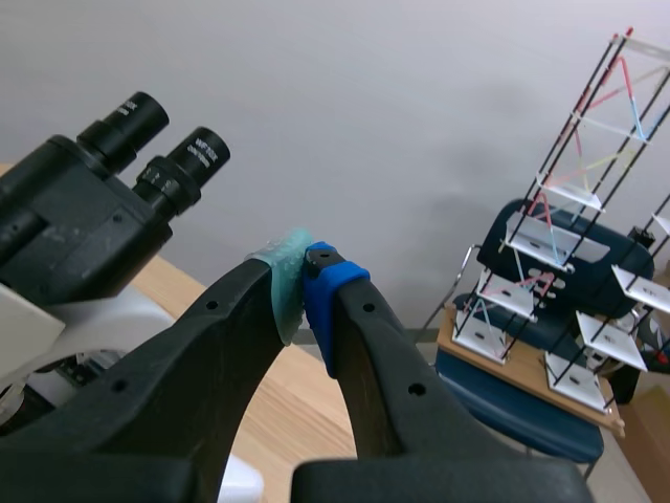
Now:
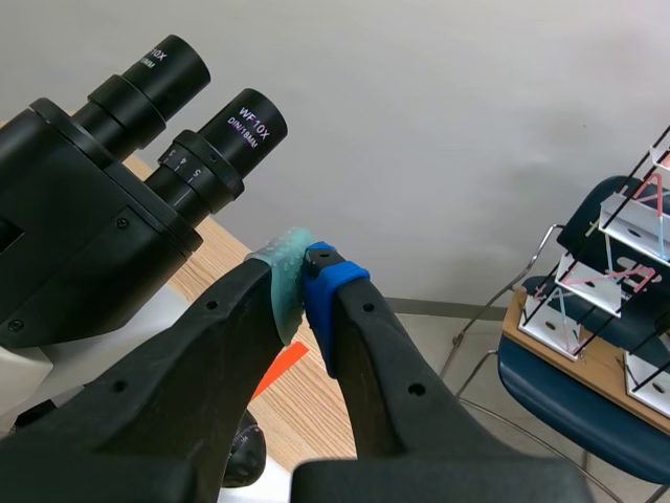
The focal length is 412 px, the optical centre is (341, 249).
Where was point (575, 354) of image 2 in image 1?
[502, 358]
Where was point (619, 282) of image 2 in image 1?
[530, 290]
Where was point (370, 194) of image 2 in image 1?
[306, 230]
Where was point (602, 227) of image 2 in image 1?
[508, 242]
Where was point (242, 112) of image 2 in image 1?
[197, 142]
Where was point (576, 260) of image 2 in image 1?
[491, 272]
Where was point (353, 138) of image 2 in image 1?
[286, 179]
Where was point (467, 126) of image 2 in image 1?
[388, 163]
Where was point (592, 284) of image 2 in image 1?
[508, 293]
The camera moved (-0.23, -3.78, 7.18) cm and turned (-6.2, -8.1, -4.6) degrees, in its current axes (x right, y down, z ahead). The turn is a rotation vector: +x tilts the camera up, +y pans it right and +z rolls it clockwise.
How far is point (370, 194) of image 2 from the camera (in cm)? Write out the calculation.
Same point in image 1: (306, 230)
Lens distortion: small
Corrected for the turn = (306, 230) rotated by (6.2, 8.1, 4.6) degrees = (368, 185)
Disparity in y = 185 - 194 = -9 px, too small to triangulate
Depth ≈ 121.6 cm
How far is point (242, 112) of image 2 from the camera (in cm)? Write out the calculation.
Same point in image 1: (197, 142)
Lens distortion: small
Corrected for the turn = (197, 142) rotated by (6.2, 8.1, 4.6) degrees = (266, 89)
Disparity in x = 266 - 242 = 24 px
Pixels from centre = 266 - 341 = -75 px
Depth = (focal length × move right - pixels from centre × move ahead) / disparity = (412 × (-0.23) - (-75) × 7.18) / 24 = (-94.76 - (-538.5)) / 24 = 443.74 / 24 = 18.5 cm
